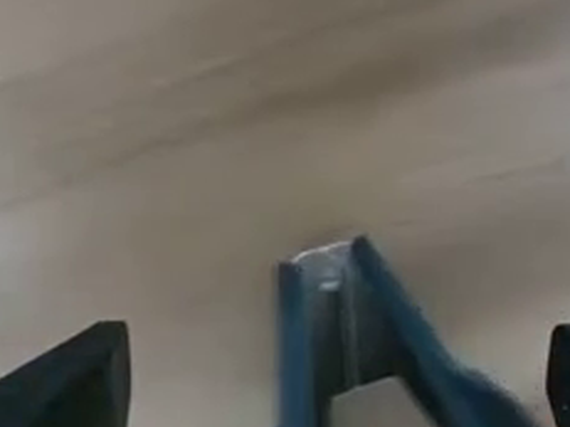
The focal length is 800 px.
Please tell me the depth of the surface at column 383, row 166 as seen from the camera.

15.6cm

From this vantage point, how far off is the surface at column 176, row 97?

15.3cm

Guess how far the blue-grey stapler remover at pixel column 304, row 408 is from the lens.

14.3cm

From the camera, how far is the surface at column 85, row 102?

15.4cm

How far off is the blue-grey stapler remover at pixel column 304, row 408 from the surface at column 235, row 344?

2.5cm

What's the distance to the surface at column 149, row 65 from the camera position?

15.2cm

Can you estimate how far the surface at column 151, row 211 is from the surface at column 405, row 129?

5.2cm

